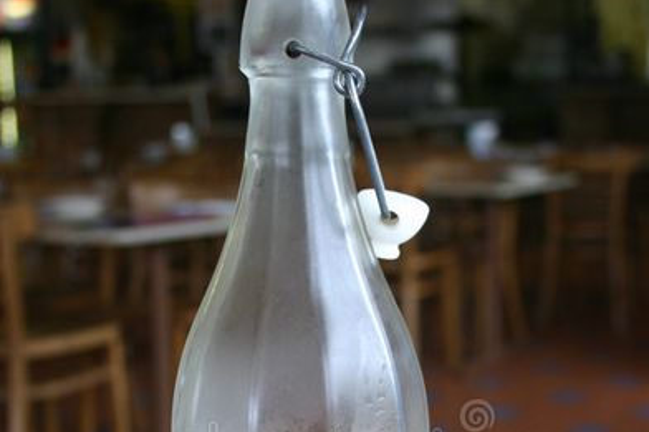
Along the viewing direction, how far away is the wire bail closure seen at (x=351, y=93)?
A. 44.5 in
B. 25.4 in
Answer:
B
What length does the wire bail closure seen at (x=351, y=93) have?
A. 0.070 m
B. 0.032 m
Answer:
A
